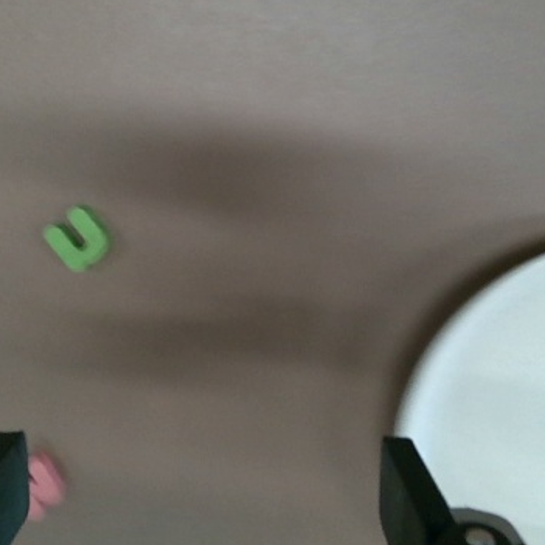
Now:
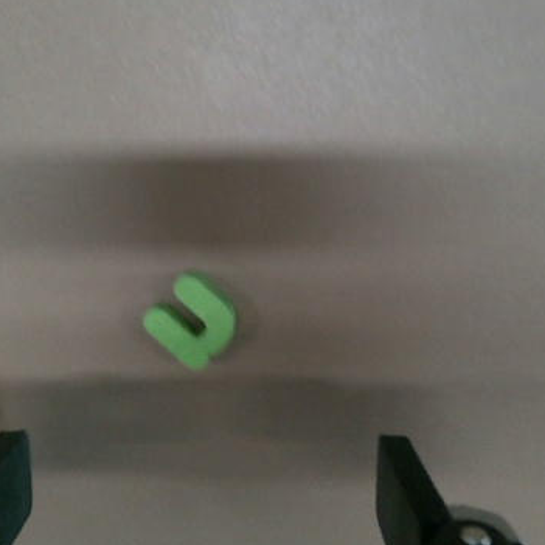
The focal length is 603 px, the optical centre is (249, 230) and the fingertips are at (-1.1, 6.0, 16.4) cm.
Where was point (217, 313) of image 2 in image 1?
[96, 237]
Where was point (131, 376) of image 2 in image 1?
[30, 269]
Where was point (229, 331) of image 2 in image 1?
[102, 250]
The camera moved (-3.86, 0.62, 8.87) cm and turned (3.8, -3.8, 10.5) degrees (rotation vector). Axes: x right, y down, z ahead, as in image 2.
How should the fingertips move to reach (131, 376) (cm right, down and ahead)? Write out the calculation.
In image 1: (30, 269)
Lens distortion: small
Without the rotation = (30, 269) rotated by (-3.8, 3.8, -10.5) degrees = (87, 343)
Parallax in x = 87 - 131 = -44 px
Pixels from centre = 87 - 249 = -162 px
Depth = (focal length · move right - pixels from centre · move ahead) / parallax = (603 · (-3.86) - (-162) · 8.87) / (-44) = (-2327.58 - (-1436.94)) / (-44) = -890.64 / (-44) = 20.2 cm
Right of the camera = (x - centre x) · depth / focal length = (131 - 249) · 20.2 / 603 = -4.0 cm
Down from the camera = (y - centre y) · depth / focal length = (376 - 230) · 20.2 / 603 = 4.9 cm
From the fingertips = (right, down, depth) - fingertips = (-4.0, 4.9, 20.2) - (-1.1, 6.0, 16.4) = (-2.9, -1.1, 3.8) cm
Between the fingers? no
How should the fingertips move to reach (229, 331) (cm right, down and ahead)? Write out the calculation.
In image 1: (102, 250)
Lens distortion: small
Without the rotation = (102, 250) rotated by (-3.8, 3.8, -10.5) degrees = (152, 312)
Parallax in x = 152 - 229 = -77 px
Pixels from centre = 152 - 249 = -97 px
Depth = (focal length · move right - pixels from centre · move ahead) / parallax = (603 · (-3.86) - (-97) · 8.87) / (-77) = (-2327.58 - (-860.39)) / (-77) = -1467.19 / (-77) = 19.1 cm
Right of the camera = (x - centre x) · depth / focal length = (229 - 249) · 19.1 / 603 = -0.6 cm
Down from the camera = (y - centre y) · depth / focal length = (331 - 230) · 19.1 / 603 = 3.2 cm
From the fingertips = (right, down, depth) - fingertips = (-0.6, 3.2, 19.1) - (-1.1, 6.0, 16.4) = (0.5, -2.8, 2.7) cm
Between the fingers? no
